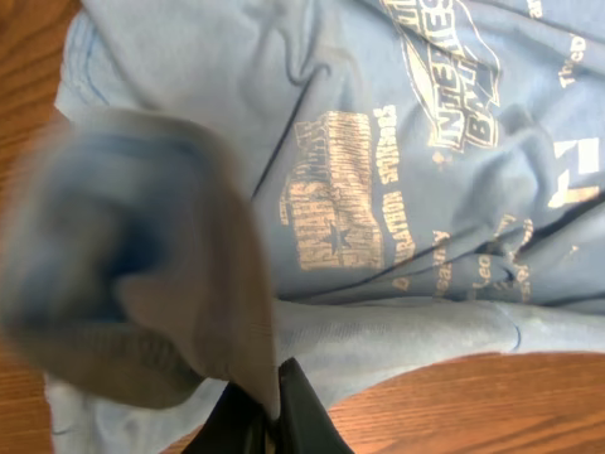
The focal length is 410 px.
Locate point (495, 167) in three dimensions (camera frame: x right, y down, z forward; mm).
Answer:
(110, -34, 241)

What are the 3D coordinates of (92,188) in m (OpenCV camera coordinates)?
(-0.111, -0.020, 0.208)

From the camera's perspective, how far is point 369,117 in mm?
227

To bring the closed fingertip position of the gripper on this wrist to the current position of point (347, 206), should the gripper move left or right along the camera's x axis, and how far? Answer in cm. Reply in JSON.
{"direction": "right", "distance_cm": 3.3}

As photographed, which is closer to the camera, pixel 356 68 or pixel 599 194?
pixel 356 68

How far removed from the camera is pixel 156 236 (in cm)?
20.7

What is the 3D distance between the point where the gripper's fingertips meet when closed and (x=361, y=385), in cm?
17.1

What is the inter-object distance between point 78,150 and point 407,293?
0.659ft

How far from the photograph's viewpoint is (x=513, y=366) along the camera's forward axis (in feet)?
0.871

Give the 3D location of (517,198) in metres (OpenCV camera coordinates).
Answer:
(0.124, -0.016, 0.246)

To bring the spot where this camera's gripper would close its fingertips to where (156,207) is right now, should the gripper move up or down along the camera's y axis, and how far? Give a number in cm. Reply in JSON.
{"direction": "up", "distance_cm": 4.4}

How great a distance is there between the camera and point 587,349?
0.851ft

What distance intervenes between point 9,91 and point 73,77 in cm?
3.5

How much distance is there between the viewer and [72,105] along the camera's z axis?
0.207 metres

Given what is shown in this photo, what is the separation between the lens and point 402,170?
0.235 meters

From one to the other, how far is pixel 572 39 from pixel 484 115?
0.201ft

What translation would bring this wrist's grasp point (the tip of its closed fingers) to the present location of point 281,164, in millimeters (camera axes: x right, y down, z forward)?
(-4, -68, 131)

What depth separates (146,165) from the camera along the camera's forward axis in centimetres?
21.0

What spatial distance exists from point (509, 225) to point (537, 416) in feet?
0.428

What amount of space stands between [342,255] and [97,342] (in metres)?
0.146

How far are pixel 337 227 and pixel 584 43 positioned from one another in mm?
168

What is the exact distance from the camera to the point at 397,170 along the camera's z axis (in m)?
0.234

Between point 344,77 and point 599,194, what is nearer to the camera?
point 344,77

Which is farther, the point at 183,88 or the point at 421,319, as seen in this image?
the point at 421,319

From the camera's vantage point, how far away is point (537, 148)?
24.2 centimetres
